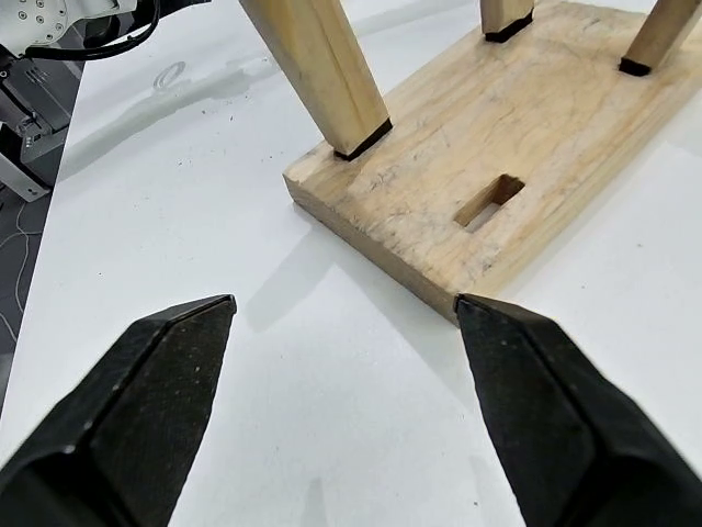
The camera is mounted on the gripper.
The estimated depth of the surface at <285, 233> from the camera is 21.6 cm.
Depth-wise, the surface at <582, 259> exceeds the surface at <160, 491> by 9.2 cm.
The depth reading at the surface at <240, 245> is 22.0 cm.
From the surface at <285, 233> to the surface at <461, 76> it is 15.0 cm.
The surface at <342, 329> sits 16.9 cm from the camera.
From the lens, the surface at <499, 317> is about 7.7 cm away.
